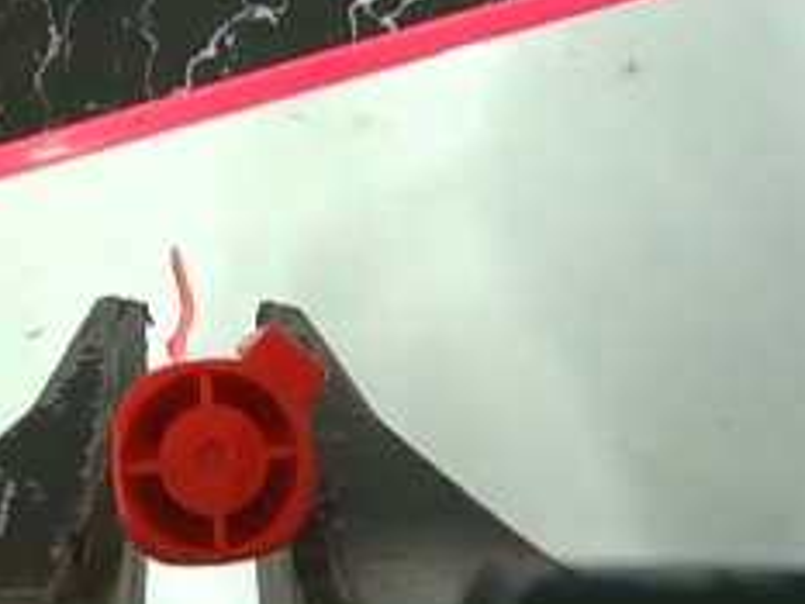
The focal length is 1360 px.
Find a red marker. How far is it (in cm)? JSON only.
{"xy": [219, 460], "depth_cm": 9.6}
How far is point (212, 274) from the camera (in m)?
0.234
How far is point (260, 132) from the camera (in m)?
0.229
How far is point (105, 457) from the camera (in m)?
0.097
